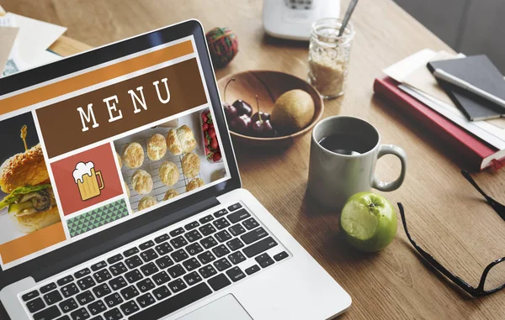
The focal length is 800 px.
- Estimate the white ceramic mug's real width, not how big it looks in the image.
A) 6.7 centimeters
B) 21.5 centimeters
C) 12.0 centimeters
- C)
- Estimate the green apple's real width, not how big it looks in the image.
A) 14.4 centimeters
B) 3.6 centimeters
C) 7.3 centimeters
D) 28.8 centimeters
- C)
- Estimate the wooden bowl's real width, not how big it looks in the image.
A) 15.7 centimeters
B) 9.7 centimeters
- A)
